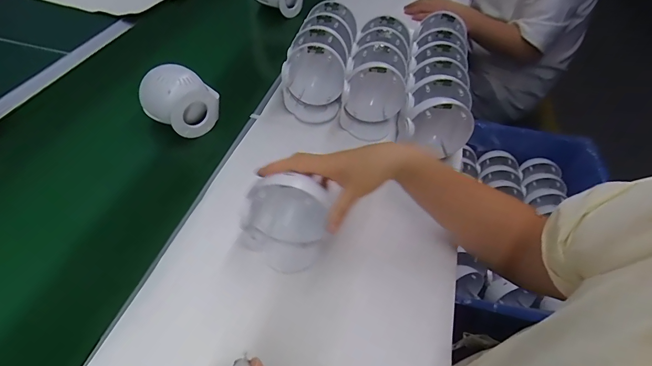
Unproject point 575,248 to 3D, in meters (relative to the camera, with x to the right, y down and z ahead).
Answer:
(0.200, 0.052, 0.269)

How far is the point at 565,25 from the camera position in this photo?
2.646ft

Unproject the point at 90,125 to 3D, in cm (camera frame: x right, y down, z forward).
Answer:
(-51.1, -12.5, 73.8)

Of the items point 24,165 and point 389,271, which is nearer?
point 389,271

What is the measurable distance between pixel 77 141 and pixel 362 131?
24.04 inches

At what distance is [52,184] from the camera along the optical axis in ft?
2.348

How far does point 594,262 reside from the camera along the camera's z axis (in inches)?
9.89

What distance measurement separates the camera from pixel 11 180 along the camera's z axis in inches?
26.59

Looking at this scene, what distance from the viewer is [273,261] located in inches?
17.79

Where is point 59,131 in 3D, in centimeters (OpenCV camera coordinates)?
(-55.9, -10.7, 71.3)

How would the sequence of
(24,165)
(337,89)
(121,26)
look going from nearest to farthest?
(337,89) → (24,165) → (121,26)

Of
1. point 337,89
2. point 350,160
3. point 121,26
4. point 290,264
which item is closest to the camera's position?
point 350,160

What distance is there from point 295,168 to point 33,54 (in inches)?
27.82

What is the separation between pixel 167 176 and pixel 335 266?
1.689 feet

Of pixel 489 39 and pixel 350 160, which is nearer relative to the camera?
pixel 350 160

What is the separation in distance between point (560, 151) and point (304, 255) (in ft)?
2.528

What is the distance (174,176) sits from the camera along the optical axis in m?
0.786

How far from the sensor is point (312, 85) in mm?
624

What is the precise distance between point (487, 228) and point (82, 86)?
2.828 feet

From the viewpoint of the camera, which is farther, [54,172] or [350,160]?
[54,172]

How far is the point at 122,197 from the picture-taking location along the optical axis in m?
0.771

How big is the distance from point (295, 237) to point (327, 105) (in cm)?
29.4

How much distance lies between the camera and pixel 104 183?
2.507 ft
